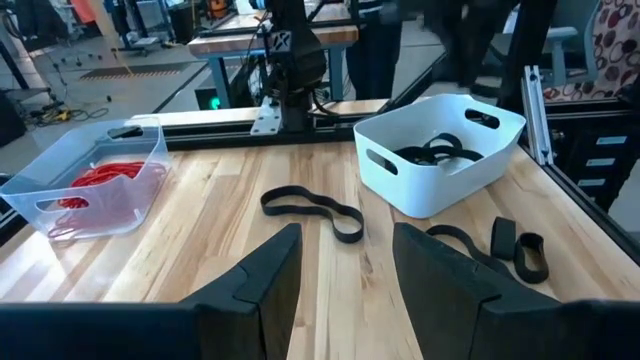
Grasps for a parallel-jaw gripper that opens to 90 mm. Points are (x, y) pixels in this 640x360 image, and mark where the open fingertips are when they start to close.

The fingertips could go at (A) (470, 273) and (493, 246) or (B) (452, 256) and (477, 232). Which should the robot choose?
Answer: B

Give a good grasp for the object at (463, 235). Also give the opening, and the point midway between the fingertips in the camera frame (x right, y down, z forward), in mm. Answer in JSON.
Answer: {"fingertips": [[460, 257], [478, 239]], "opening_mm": 37, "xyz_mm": [158, 70, 345]}

